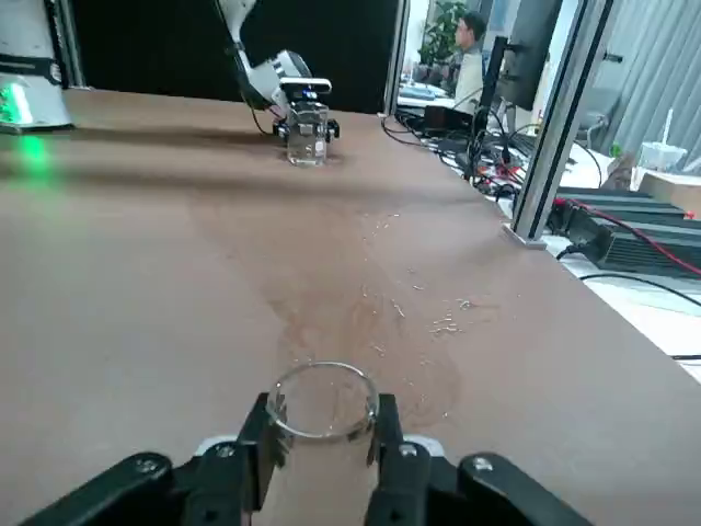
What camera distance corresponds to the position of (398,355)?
1.325ft

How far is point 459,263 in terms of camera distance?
1.942ft

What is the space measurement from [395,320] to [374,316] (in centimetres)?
2.4

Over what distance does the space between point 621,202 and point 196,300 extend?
75.9cm

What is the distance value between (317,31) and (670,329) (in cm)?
148.3

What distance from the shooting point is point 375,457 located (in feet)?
0.435

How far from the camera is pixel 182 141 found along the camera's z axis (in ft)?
3.321

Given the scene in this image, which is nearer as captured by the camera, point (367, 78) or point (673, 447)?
point (673, 447)

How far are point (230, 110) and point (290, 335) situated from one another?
4.152ft

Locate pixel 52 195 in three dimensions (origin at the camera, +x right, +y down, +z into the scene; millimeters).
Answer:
(-461, -106, 647)

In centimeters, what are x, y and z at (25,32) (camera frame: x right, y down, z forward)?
(-67.4, -48.0, 87.4)

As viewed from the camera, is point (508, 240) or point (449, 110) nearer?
point (508, 240)

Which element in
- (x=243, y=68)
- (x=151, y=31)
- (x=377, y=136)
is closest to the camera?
(x=243, y=68)

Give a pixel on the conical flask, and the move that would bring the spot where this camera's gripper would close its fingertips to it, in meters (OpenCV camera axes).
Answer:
[320,421], offset (-0.003, 0.004, 0.002)

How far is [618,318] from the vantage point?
0.510 metres

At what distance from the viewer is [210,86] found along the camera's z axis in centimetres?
157.7

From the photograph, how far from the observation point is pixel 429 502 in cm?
8.7

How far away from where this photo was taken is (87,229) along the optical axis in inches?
22.10
